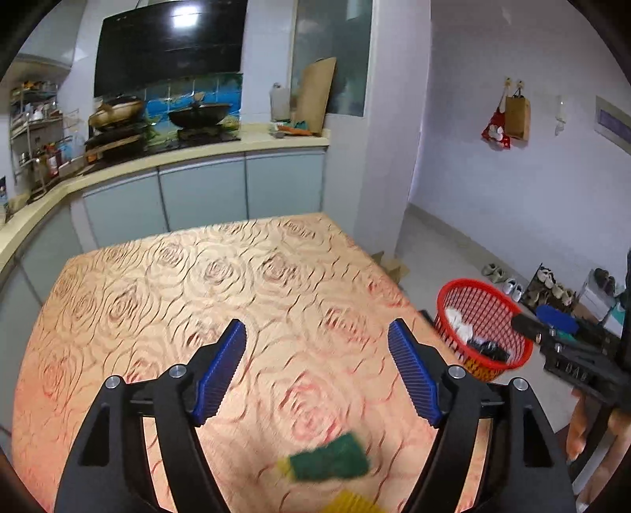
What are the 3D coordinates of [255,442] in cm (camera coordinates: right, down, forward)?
(-5.4, 16.3, 17.1)

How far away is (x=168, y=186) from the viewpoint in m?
0.791

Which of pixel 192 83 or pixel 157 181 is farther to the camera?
pixel 192 83

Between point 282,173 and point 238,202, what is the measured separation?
0.231 m

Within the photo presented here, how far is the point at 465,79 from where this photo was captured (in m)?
1.297

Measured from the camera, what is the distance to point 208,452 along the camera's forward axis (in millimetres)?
153

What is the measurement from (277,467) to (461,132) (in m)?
2.311

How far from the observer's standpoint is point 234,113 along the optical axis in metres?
1.196

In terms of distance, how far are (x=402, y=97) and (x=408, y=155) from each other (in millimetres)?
267

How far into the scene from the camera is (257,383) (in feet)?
0.733

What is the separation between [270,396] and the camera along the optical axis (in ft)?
0.700

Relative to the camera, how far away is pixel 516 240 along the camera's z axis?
1426mm

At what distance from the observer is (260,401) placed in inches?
8.17

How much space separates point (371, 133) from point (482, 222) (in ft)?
4.945

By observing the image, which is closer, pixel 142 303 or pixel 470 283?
pixel 142 303

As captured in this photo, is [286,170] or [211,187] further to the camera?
[286,170]

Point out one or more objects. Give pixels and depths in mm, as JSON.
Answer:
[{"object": "rose-patterned tablecloth", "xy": [189, 276], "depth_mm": 347}, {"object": "red basket", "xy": [483, 288], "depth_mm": 391}]

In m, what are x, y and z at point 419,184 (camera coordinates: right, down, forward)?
(1.047, -0.788, 2.207)
